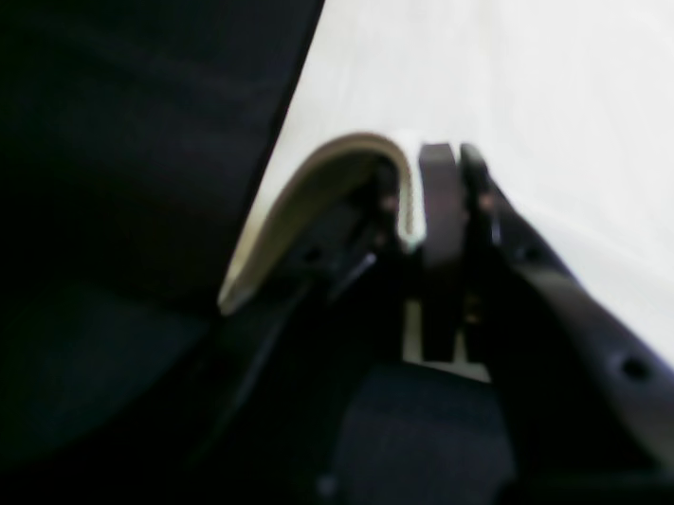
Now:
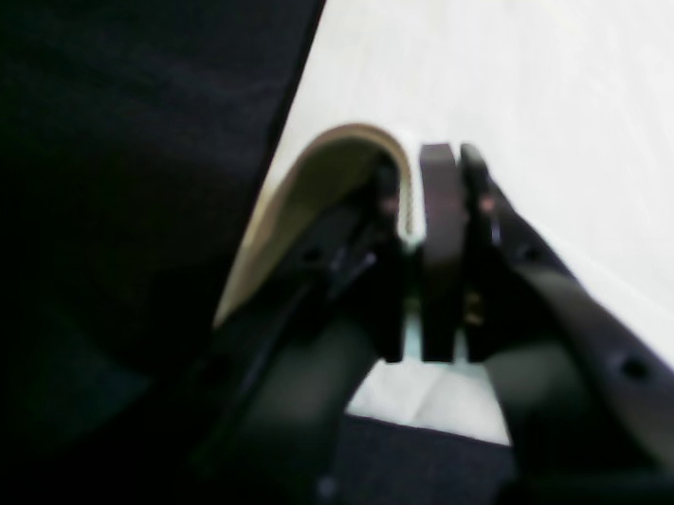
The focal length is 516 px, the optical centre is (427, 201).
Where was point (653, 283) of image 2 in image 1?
[621, 264]
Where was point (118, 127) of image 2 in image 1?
[139, 121]
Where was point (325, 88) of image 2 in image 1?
[321, 87]
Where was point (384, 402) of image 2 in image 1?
hidden
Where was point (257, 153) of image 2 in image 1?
[259, 145]
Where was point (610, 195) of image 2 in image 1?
[578, 186]
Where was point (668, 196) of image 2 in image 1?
[633, 187]
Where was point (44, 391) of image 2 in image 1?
[75, 343]
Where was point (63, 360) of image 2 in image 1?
[91, 317]
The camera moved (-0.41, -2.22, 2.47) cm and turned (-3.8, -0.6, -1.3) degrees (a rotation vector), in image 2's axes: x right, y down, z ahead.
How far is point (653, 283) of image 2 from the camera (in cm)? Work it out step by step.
Match in image 1: (621, 264)
Lens distortion: small
Corrected for the turn = (621, 264) rotated by (3.8, 0.6, 1.3) degrees = (625, 234)
Parallax in y = 234 - 283 = -49 px
Pixels from centre = 234 - 201 = 33 px
Depth = (focal length × move down - pixels from centre × move ahead) / parallax = (516 × (-2.22) - 33 × 2.47) / (-49) = (-1145.52 - 81.51) / (-49) = -1227.03 / (-49) = 25.0 cm
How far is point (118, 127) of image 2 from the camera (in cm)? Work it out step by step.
Match in image 1: (139, 121)
Lens distortion: small
Corrected for the turn = (139, 121) rotated by (3.8, 0.6, 1.3) degrees = (145, 80)
Parallax in y = 80 - 127 = -47 px
Pixels from centre = 80 - 201 = -121 px
Depth = (focal length × move down - pixels from centre × move ahead) / parallax = (516 × (-2.22) - (-121) × 2.47) / (-47) = (-1145.52 - (-298.87)) / (-47) = -846.65 / (-47) = 18.0 cm
